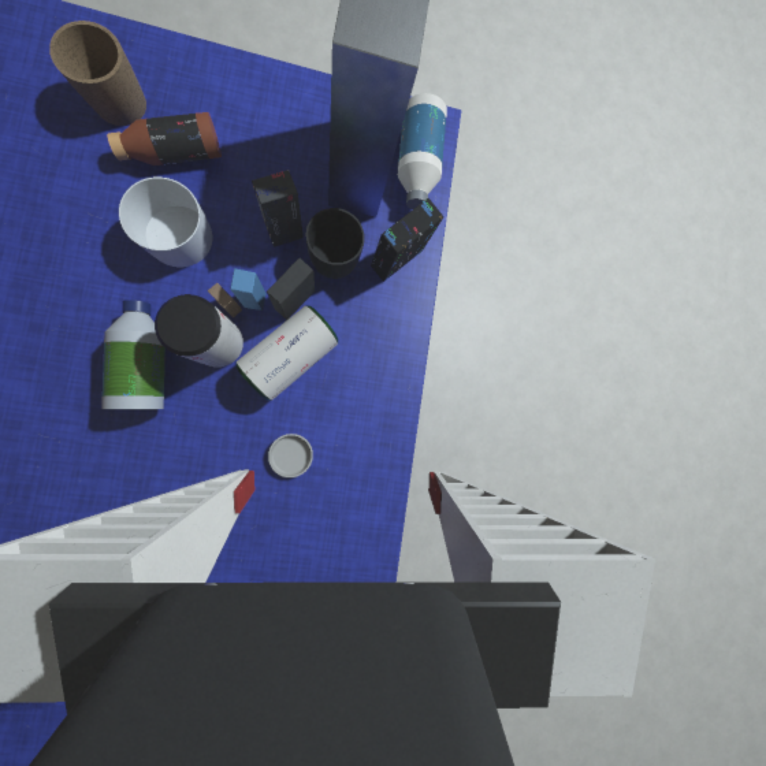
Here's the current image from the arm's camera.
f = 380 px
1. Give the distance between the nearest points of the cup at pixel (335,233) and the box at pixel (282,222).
~1.3 cm.
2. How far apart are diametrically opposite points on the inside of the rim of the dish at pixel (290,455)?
~5.4 cm.
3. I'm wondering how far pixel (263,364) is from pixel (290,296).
~8.9 cm.
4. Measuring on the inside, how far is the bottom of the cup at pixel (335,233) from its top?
~6.2 cm.
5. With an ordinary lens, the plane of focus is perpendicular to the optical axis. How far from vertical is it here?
~80 deg.
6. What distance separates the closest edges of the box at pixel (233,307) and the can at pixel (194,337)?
~0.8 cm.
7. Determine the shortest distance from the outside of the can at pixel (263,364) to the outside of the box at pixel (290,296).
~0.8 cm.
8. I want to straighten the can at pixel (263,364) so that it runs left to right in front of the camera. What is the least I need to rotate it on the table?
~42 deg.
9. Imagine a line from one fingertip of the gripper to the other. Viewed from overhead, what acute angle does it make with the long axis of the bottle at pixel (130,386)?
~89 deg.
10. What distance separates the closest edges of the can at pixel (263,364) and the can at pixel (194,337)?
~1.0 cm.
